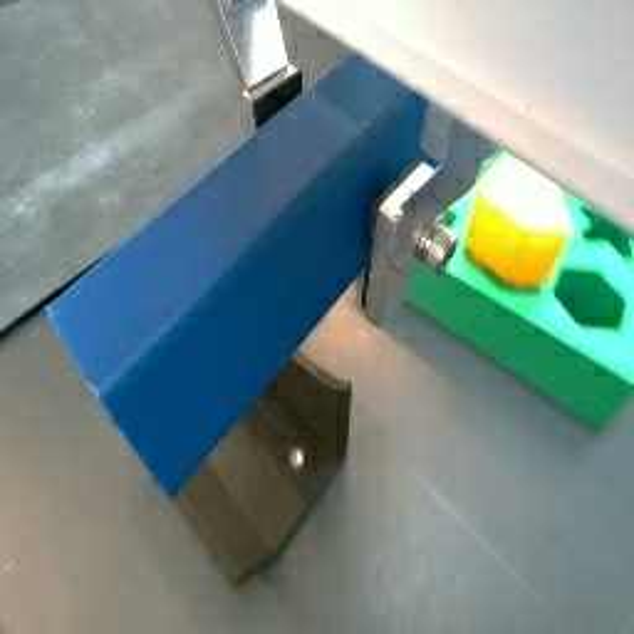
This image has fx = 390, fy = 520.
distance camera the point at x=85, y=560 262 millimeters
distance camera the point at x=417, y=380 324 millimeters
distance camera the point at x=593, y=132 50 millimeters
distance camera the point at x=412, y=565 254 millimeters
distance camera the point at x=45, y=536 271 millimeters
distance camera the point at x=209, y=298 90 millimeters
